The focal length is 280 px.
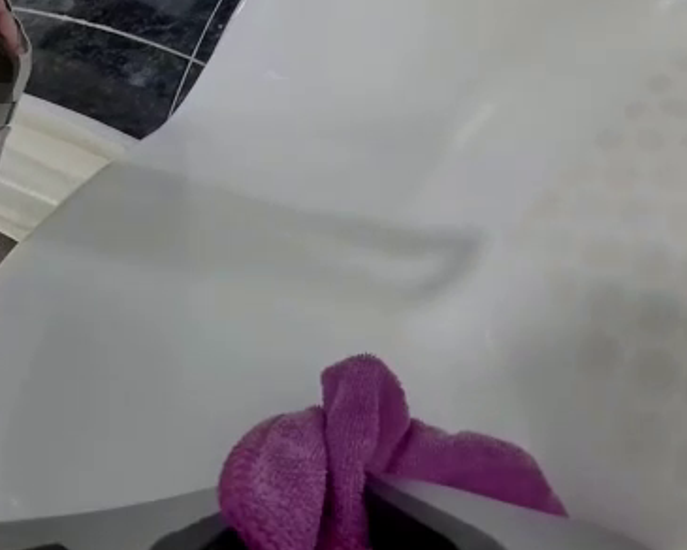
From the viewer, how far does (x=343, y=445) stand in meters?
0.09

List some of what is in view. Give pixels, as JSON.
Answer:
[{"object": "cloth", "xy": [324, 498]}]

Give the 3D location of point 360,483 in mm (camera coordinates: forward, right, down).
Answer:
(79, 6, 69)

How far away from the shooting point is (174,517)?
0.170 feet

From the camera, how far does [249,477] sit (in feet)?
0.22

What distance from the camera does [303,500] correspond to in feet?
0.22

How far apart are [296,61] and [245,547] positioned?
448mm

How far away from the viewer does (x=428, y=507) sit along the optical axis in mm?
62

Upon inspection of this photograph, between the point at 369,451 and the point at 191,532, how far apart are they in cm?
6.2

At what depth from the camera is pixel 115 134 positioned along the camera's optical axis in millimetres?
377

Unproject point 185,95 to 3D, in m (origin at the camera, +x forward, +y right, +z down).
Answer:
(0.409, -0.254, -0.306)

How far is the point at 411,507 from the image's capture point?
0.206ft

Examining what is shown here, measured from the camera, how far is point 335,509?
73 mm
